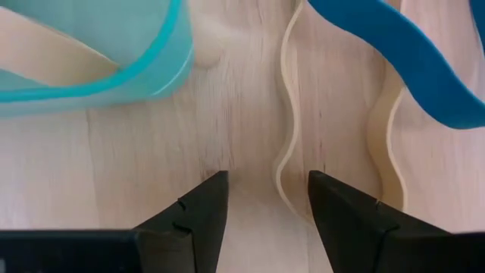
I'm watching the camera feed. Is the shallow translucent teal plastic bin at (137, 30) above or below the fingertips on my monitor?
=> In the image, the shallow translucent teal plastic bin at (137, 30) is above the fingertips.
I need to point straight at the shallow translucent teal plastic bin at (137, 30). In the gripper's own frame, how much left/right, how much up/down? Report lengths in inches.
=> It's 2.3 inches to the left and 2.5 inches up.
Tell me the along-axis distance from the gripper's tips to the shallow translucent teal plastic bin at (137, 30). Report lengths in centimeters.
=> Around 2.2 centimeters forward.
